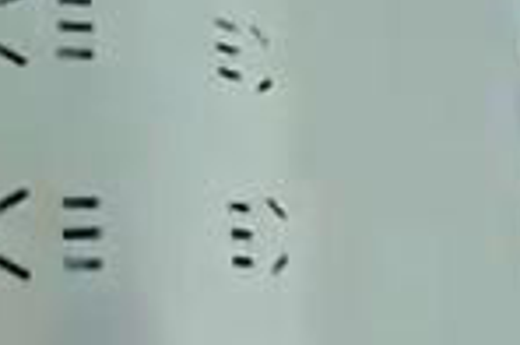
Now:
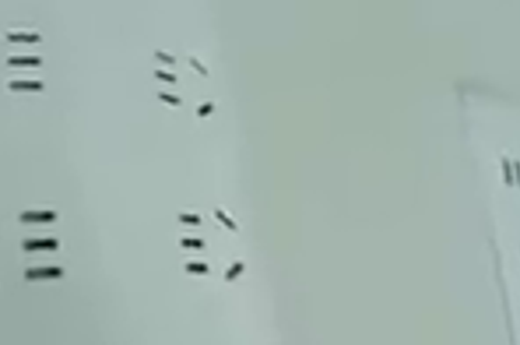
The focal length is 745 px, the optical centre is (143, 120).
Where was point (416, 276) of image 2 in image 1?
[441, 136]
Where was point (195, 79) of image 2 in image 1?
out of view
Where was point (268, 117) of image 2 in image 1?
out of view
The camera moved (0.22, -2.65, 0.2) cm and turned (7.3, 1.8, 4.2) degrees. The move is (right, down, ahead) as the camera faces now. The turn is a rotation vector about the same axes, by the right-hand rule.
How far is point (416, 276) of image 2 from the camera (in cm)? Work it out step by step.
Match in image 1: (441, 136)
Lens distortion: too large to triangulate
Depth by eye ≈ 25.9 cm
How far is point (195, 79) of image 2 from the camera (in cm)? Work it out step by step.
Match in image 1: out of view, so can't triangulate
Depth by eye ≈ 20.9 cm
